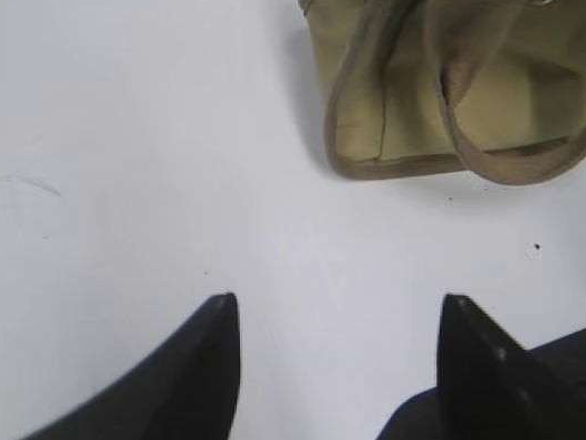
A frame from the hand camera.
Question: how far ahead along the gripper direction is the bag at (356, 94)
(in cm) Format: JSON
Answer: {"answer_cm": 23.6}

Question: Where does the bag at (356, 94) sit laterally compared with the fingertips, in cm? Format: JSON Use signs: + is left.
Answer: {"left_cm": -1.3}

